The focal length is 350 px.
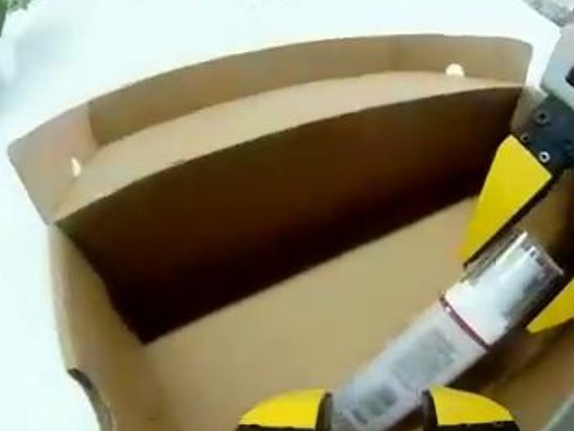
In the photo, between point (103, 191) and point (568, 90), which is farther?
point (103, 191)

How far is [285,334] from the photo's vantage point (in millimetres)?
186

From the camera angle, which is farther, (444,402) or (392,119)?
(392,119)

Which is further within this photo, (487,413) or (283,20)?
(283,20)

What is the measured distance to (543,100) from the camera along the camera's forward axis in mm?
87

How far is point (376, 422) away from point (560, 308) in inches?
3.52

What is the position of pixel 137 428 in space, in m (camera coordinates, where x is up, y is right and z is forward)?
(-0.081, -0.067, 0.109)

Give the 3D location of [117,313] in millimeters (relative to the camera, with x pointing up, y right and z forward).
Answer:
(-48, -93, 163)

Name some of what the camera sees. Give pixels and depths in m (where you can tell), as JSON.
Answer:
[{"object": "white tube", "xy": [439, 340], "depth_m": 0.110}, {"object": "open brown cardboard shoe box", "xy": [90, 340]}]

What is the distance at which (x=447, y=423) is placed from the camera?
0.07 metres

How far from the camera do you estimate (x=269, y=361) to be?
0.18 metres

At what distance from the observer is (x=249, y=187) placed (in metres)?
0.17

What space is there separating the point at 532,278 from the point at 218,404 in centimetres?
16.3

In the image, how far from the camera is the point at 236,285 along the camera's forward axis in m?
0.20

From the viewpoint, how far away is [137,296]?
18.1 cm

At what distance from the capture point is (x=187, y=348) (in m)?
0.18

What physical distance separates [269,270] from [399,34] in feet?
0.85

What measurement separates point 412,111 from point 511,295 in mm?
115
